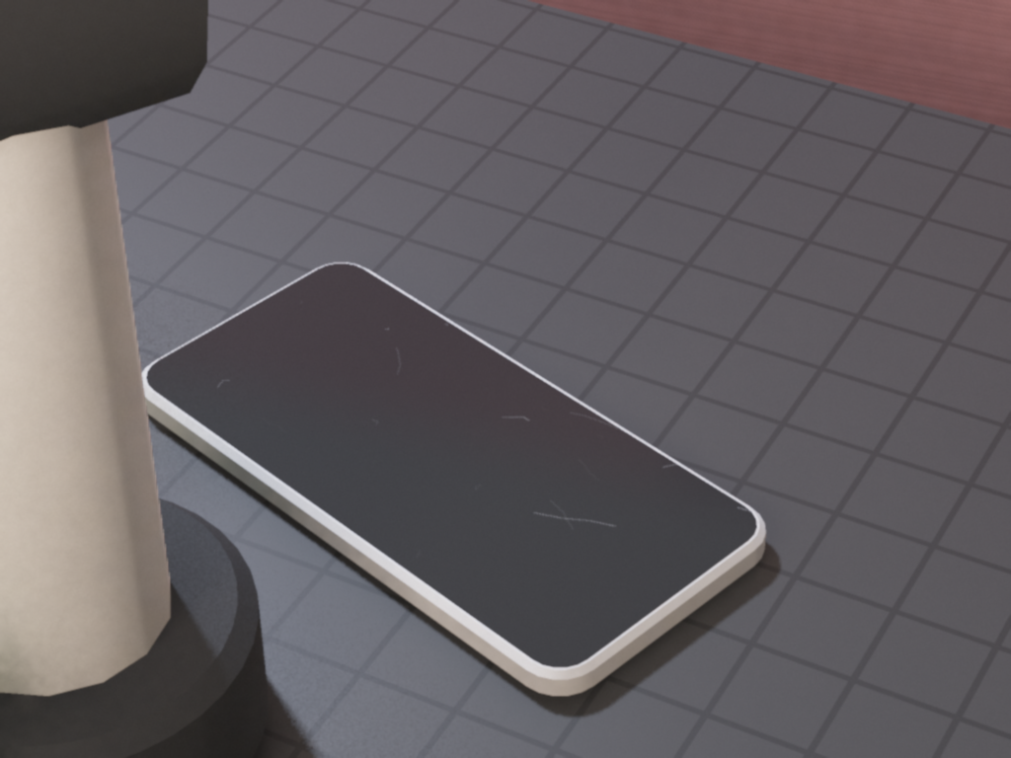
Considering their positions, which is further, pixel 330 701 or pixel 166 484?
pixel 166 484

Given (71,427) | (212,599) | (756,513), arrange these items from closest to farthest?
1. (71,427)
2. (212,599)
3. (756,513)

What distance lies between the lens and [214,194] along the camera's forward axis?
2.285 ft

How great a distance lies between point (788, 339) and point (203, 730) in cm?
20.6

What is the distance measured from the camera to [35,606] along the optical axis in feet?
1.600

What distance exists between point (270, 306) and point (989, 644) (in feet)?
0.661

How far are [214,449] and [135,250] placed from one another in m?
0.093

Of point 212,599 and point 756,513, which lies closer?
point 212,599

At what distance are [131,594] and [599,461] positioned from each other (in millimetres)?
137

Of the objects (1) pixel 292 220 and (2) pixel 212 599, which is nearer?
(2) pixel 212 599

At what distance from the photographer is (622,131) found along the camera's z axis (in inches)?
28.24

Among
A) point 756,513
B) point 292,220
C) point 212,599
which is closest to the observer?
point 212,599

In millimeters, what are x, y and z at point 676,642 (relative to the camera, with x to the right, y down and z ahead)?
(38, 58, 561)

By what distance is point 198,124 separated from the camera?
723 mm

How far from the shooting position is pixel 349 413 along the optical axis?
2.004ft

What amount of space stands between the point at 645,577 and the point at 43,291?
6.87 inches

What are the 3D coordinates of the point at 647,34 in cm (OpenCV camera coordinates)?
(4.2, -10.3, 75.7)

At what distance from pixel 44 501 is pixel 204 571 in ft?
0.209

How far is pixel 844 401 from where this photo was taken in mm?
624

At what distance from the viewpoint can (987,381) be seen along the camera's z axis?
2.064 feet

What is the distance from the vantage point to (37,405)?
45.9 cm

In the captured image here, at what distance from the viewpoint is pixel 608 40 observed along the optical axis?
755mm

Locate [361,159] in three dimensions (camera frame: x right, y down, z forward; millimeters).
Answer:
(-40, -61, 709)
